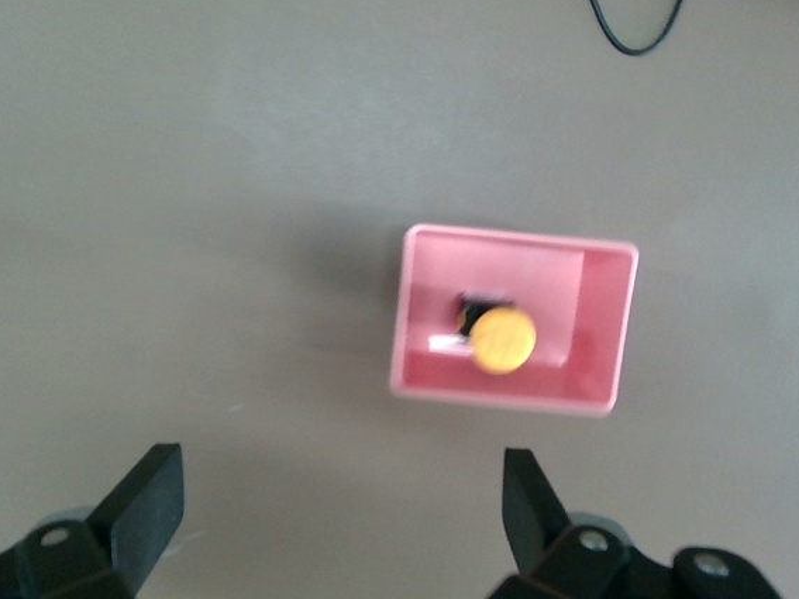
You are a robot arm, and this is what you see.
> How much should the claw move across and up or down to aim at the pink box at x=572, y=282?
Options: right by 154 mm and up by 17 mm | left by 154 mm and up by 17 mm
right by 154 mm and up by 17 mm
> Robot self-check: advance 90 mm in gripper direction; still short of the yellow button?
Options: No | Yes
Yes
> What lateral offset do the fingertips have to make up to be aligned with the yellow button?
Options: left by 85 mm | right by 85 mm
right by 85 mm
> If the gripper moves 100 mm in the direction it points, is it still short of the pink box, or not?
Options: No | Yes
Yes
